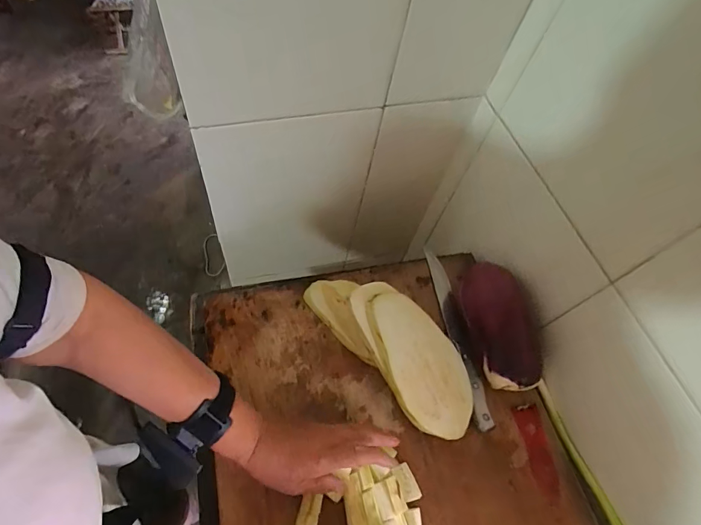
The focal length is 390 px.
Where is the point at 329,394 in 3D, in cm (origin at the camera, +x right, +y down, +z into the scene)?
(-2.8, 16.2, 48.3)

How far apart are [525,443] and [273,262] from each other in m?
0.489

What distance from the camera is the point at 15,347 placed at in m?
0.248

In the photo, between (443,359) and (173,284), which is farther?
(173,284)

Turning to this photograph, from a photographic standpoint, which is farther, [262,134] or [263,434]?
[262,134]

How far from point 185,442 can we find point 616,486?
46.8 cm

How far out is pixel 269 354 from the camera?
0.499m

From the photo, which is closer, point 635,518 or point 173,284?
point 635,518

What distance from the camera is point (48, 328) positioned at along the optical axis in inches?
10.42

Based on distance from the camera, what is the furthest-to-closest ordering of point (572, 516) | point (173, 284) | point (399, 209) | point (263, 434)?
point (173, 284), point (399, 209), point (572, 516), point (263, 434)

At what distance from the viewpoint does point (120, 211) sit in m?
1.608

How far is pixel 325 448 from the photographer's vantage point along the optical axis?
39.2cm

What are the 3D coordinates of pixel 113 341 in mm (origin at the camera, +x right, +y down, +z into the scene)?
(-206, 68, 321)

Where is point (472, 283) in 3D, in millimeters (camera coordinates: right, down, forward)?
(155, 27, 538)

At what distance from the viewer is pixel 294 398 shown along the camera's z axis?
1.565ft

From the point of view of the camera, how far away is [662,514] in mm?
447

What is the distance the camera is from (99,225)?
4.682 ft

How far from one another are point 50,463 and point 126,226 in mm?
1410

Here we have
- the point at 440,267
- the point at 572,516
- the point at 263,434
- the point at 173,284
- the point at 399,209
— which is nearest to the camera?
the point at 263,434

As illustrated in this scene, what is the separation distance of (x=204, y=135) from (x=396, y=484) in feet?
1.518

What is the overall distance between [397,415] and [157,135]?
5.578 ft

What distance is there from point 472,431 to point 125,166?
1.899 m

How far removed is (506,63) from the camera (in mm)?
493
